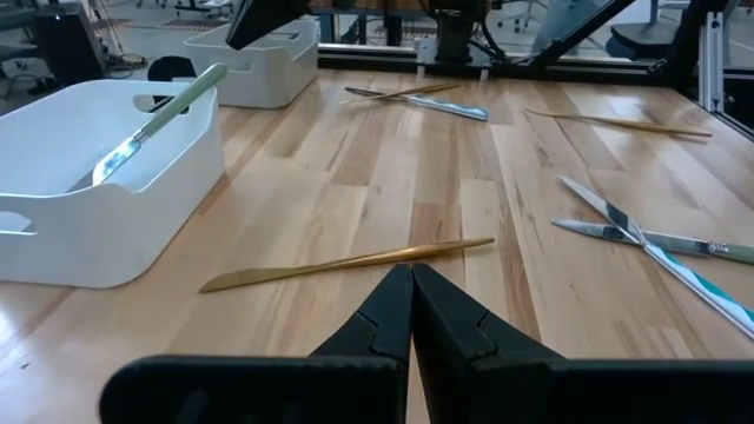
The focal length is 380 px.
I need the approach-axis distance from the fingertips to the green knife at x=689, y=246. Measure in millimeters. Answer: ~179 millimeters
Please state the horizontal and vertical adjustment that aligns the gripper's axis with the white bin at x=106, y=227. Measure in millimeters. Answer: 181 millimeters to the left, then 33 millimeters down
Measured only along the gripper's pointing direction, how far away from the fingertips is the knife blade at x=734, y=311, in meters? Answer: ~0.113 meters
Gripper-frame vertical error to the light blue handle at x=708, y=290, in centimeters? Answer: 8.1 centimeters down
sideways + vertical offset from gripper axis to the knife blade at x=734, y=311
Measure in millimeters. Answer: 219 millimeters to the right, then 87 millimeters down
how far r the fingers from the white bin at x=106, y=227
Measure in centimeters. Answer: ~22.1 centimeters
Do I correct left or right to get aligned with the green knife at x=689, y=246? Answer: right
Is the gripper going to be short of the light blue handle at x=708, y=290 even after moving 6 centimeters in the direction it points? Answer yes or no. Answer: yes
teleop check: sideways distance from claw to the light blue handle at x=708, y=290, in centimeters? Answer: 21.5 centimeters to the right
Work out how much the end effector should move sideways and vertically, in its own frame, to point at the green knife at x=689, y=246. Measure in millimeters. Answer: 237 millimeters to the right, then 71 millimeters down
